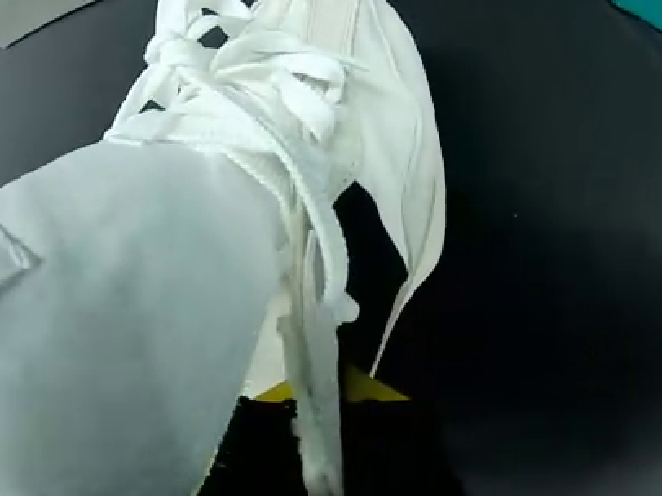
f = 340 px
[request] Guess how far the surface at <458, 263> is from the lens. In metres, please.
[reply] 0.184 m
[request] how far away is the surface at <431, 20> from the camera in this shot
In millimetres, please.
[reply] 176 mm
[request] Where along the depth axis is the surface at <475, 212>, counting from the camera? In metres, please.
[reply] 0.180 m
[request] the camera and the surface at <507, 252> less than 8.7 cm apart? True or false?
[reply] False
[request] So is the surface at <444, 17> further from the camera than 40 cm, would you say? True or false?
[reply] False
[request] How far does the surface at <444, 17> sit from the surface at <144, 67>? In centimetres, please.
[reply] 22.9 cm
